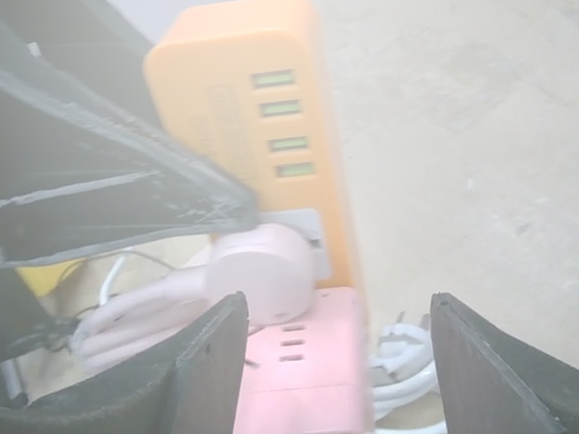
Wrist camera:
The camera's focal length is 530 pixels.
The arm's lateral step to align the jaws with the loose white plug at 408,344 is 0.04 meters right.
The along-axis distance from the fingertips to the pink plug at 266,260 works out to 0.02 meters.
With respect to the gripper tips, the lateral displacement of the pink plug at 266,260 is 0.02 meters left.
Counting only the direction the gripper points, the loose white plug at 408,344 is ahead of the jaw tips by 0.08 meters.
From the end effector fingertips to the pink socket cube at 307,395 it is 0.04 meters.
